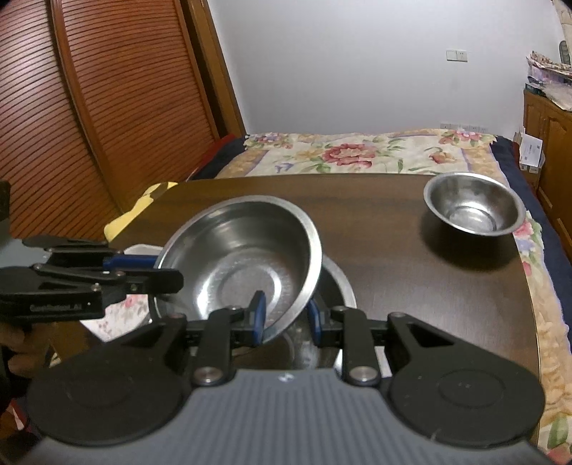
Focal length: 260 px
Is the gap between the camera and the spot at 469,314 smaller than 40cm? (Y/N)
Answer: Y
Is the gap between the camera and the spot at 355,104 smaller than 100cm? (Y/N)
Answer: N
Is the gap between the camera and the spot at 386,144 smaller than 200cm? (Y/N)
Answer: Y
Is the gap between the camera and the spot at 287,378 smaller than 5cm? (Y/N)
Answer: N
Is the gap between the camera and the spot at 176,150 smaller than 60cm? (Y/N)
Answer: N
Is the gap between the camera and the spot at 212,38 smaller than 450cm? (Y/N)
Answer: Y
